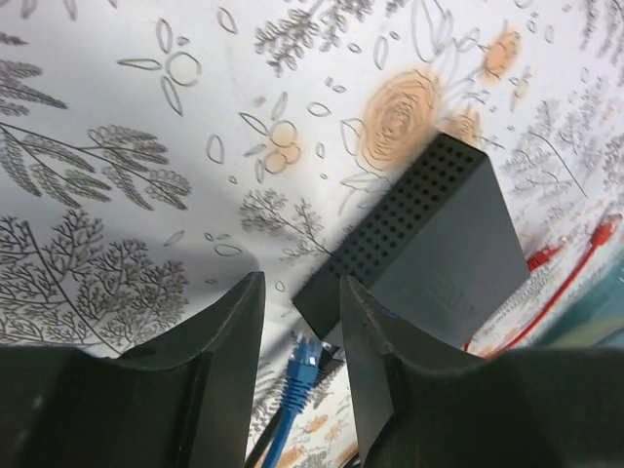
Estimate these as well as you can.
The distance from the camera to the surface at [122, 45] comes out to 8.5 cm.
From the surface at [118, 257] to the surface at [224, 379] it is 5.7 cm.
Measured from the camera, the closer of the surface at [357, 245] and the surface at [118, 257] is the surface at [118, 257].
